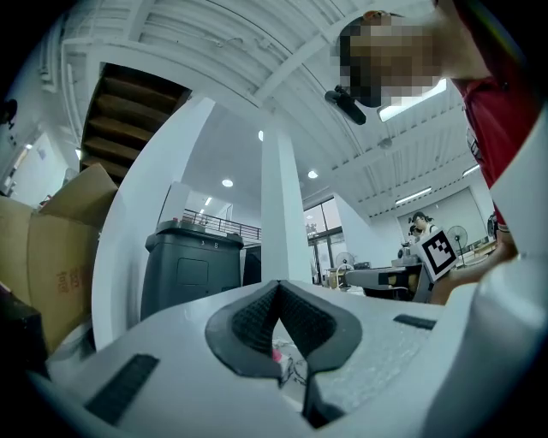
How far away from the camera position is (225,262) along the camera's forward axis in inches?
27.81

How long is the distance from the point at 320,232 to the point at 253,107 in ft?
19.397

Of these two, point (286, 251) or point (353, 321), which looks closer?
point (353, 321)

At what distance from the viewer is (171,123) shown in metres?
0.622

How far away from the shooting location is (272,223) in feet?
2.721

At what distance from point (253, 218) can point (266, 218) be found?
526.4cm

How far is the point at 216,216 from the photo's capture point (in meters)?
5.927

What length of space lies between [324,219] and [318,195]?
4.117 feet

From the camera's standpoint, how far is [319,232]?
618.6 cm

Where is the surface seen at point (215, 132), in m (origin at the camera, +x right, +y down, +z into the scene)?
(-1.344, -1.896, 2.406)

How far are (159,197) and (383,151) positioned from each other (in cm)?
329.9

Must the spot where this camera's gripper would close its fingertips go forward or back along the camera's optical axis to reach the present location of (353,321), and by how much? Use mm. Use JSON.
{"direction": "back", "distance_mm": 64}

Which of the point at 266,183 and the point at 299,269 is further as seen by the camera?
the point at 266,183

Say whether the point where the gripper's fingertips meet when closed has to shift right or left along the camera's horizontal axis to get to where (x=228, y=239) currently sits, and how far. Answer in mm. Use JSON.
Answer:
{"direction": "left", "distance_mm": 284}

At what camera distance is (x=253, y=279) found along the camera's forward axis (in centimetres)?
97.7

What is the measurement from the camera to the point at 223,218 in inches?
227.24

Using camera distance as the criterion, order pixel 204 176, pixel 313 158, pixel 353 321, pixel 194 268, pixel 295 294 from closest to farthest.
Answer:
pixel 353 321 < pixel 295 294 < pixel 194 268 < pixel 313 158 < pixel 204 176

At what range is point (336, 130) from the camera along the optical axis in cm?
163.5

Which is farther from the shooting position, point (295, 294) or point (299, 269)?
point (299, 269)

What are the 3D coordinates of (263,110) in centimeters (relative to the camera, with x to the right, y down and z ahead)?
(-14.5, -121.9, 122.2)

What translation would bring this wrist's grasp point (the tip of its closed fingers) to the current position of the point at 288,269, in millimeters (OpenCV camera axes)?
(59, 213, 528)

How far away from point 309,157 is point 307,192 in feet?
11.857

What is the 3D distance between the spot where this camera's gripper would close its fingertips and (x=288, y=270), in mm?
572

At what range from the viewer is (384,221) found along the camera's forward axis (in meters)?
4.339

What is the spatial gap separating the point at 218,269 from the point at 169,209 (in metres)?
1.264

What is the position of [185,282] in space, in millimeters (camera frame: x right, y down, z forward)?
(-422, 305, 492)

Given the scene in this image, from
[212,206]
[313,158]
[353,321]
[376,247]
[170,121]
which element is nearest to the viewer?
[353,321]
